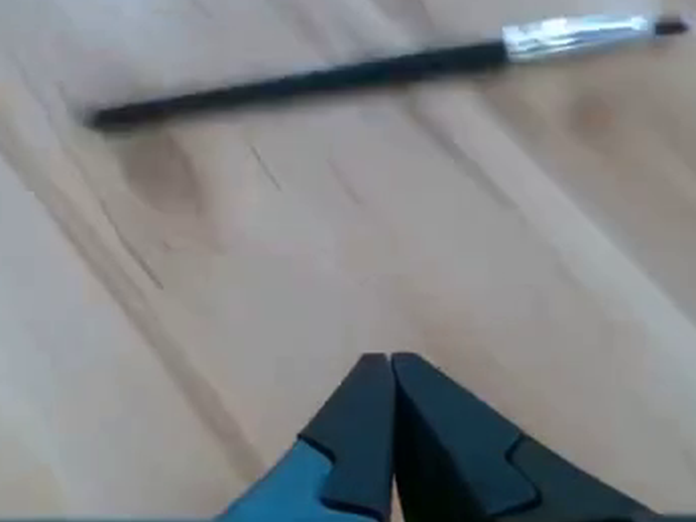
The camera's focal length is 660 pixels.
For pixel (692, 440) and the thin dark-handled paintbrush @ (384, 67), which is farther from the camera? the thin dark-handled paintbrush @ (384, 67)
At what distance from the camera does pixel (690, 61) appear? about 14.2 centimetres
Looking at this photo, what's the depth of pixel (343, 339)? about 14.6 centimetres
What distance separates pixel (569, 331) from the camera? about 13.7 centimetres
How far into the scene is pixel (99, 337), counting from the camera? about 15.7 centimetres
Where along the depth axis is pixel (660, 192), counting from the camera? about 13.8 centimetres
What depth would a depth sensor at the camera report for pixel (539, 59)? about 14.8 centimetres
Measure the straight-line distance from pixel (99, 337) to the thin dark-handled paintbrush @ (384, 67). about 9.4 centimetres
